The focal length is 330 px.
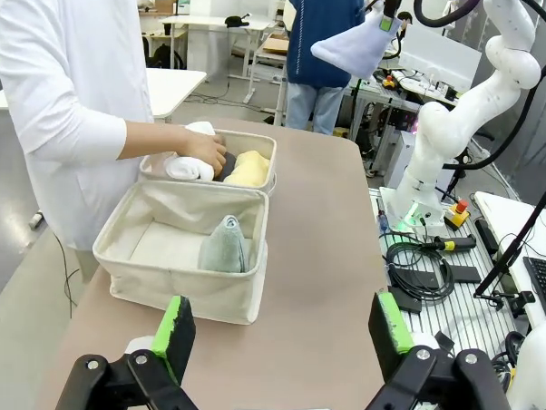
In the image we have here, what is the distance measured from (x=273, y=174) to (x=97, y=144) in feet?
1.25

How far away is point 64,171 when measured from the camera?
0.55 m

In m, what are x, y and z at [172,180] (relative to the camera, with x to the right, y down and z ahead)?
(-0.202, -0.051, 0.642)

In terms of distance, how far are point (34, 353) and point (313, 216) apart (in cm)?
142.4

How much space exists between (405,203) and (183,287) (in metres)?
0.81

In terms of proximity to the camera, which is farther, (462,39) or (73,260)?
(462,39)

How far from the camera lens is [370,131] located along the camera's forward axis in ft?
9.31

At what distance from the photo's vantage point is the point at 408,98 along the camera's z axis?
219.6 cm

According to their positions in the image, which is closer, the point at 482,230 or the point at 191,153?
the point at 191,153

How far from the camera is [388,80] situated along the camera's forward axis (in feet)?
7.53

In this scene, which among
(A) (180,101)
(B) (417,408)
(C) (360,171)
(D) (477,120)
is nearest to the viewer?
(B) (417,408)

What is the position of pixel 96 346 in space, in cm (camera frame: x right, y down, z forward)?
(-30.1, 24.0, 46.7)

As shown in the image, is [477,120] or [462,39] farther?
[462,39]

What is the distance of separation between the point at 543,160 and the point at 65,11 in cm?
366.7

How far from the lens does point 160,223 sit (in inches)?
27.50

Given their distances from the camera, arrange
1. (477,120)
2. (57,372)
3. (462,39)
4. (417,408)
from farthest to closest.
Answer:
1. (462,39)
2. (477,120)
3. (417,408)
4. (57,372)

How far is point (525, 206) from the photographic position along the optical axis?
3.843ft

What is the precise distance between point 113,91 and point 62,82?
174mm

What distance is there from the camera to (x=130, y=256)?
0.62 m

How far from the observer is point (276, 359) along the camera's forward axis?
0.51 m

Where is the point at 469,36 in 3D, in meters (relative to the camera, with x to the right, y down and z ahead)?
(2.658, -2.306, 3.487)

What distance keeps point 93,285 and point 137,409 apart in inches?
10.33

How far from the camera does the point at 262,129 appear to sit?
44.69 inches
